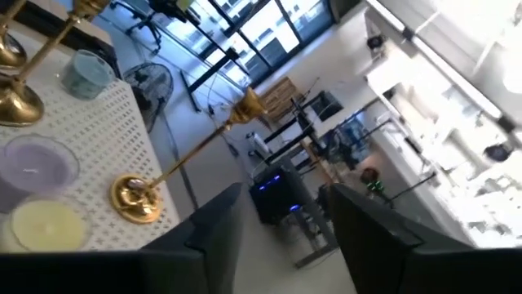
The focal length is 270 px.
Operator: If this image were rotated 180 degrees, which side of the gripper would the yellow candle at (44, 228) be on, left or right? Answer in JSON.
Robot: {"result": "right"}
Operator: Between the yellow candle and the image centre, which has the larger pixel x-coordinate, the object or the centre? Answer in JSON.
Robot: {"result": "the centre"}
